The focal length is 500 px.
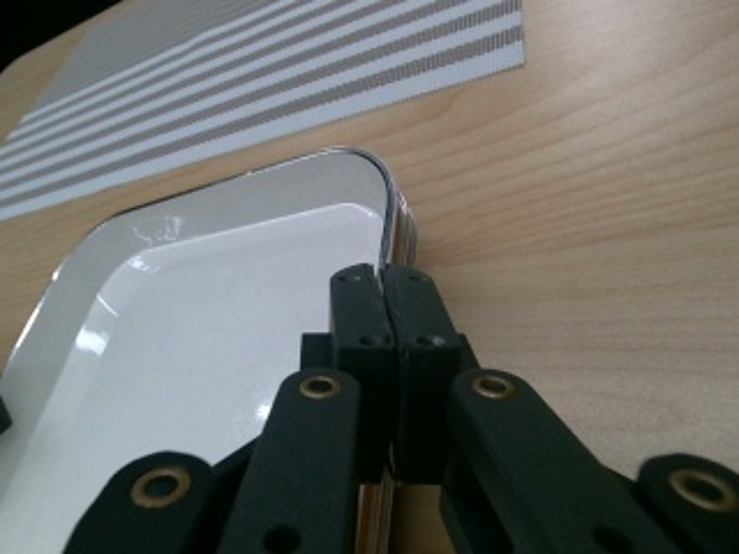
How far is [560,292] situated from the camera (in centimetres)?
13.9

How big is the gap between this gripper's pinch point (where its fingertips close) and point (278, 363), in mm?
52

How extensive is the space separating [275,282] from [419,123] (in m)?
0.087

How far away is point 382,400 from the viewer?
0.252 feet

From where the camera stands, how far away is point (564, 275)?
0.141 metres

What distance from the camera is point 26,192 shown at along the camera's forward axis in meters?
0.346

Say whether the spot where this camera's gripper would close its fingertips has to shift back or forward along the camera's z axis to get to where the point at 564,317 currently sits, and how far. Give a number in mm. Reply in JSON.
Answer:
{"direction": "forward", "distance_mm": 21}

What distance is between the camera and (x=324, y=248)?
169 millimetres

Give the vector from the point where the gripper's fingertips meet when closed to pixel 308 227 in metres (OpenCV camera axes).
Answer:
(-0.023, -0.024, 0.064)

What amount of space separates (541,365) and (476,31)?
158mm

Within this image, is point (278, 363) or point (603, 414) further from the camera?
point (278, 363)

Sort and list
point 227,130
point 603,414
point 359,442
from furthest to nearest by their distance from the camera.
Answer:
point 227,130 → point 603,414 → point 359,442

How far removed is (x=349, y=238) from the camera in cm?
16.6

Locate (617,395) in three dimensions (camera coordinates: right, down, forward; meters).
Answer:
(0.057, 0.027, 0.119)

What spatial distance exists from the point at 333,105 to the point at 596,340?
16.2 centimetres

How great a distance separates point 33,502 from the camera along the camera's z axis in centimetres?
16.3

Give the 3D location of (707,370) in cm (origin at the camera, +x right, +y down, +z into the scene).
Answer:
(7.4, 2.1, 11.4)

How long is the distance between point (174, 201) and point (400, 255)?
0.363 feet

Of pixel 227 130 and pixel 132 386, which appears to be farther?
pixel 227 130

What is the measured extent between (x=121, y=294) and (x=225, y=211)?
0.198ft

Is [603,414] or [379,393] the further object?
[603,414]

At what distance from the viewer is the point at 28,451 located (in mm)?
174

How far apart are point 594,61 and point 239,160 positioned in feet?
0.519

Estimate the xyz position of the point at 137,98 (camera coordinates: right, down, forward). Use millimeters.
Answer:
(-169, -130, 353)

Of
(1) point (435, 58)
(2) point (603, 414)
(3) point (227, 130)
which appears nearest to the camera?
(2) point (603, 414)

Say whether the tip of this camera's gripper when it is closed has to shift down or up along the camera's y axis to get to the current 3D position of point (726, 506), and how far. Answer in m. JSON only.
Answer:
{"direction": "down", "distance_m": 0.017}

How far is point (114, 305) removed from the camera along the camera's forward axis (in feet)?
0.665
